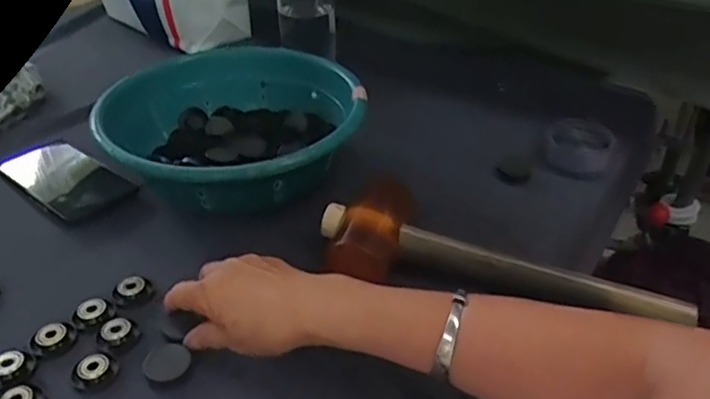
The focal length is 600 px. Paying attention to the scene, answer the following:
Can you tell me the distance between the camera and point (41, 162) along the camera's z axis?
2.156 feet

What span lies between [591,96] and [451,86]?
0.911 ft

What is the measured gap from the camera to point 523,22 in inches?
33.26

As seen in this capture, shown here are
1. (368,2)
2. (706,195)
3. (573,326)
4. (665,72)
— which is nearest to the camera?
(573,326)

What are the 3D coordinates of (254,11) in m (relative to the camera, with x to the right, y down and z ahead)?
(-0.164, -0.308, 0.986)

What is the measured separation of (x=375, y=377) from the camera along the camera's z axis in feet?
1.402

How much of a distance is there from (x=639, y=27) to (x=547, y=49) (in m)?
0.201

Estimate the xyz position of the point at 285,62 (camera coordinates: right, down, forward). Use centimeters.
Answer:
(-8.2, -16.3, 71.3)

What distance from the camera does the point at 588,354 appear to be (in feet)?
1.115

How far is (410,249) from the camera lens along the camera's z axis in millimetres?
504

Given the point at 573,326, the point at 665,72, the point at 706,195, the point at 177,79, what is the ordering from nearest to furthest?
the point at 573,326 < the point at 177,79 < the point at 665,72 < the point at 706,195

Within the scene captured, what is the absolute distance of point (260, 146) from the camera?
2.120 ft

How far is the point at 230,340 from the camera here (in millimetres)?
420

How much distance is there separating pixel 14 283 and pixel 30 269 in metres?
0.018

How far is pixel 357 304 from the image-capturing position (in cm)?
40.2

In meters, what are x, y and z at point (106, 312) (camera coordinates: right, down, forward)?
(-0.201, 0.091, 0.487)

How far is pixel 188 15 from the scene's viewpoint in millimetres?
904

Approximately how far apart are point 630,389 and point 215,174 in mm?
350

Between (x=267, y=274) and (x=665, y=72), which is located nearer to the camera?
(x=267, y=274)

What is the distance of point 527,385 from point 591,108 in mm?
748

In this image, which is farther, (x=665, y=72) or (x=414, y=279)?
(x=665, y=72)

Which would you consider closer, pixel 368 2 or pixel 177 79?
pixel 177 79

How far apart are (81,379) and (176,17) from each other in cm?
62.8
